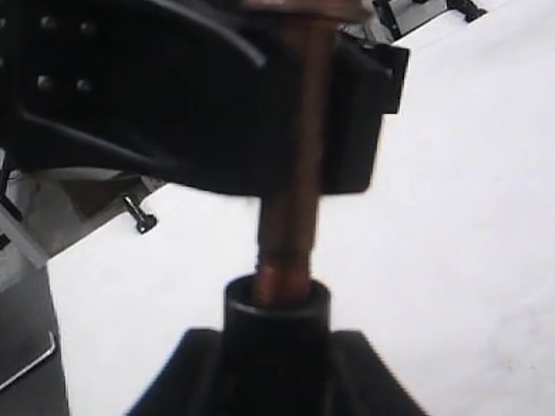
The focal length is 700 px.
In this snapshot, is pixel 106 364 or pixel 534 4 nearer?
pixel 106 364

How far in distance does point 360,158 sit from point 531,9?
25.04 inches

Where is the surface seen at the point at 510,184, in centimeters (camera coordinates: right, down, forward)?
(17.5, -1.8, 52.6)

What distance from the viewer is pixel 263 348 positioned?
104 millimetres

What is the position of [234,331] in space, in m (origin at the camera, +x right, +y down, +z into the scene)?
(-0.007, 0.019, 0.107)

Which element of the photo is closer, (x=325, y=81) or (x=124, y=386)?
(x=325, y=81)

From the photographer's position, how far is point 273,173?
0.102m

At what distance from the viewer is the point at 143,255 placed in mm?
679

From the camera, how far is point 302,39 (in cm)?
9.8

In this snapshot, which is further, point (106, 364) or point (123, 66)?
point (106, 364)

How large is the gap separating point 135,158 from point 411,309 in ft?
1.237

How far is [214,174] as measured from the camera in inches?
4.43

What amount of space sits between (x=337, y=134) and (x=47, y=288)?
66.3 centimetres

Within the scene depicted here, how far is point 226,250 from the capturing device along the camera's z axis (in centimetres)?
62.4

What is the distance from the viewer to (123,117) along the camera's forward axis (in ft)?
0.461

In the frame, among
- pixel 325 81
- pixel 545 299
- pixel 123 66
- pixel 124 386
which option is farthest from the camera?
pixel 124 386

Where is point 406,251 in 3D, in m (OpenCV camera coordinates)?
(0.097, 0.033, 0.526)

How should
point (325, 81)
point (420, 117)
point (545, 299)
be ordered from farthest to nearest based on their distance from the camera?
1. point (420, 117)
2. point (545, 299)
3. point (325, 81)

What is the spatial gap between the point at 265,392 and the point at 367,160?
0.128 feet

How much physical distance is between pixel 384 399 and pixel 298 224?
1.08 inches

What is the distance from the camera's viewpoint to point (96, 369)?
588 millimetres

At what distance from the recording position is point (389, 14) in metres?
2.123

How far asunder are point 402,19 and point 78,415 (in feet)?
6.699
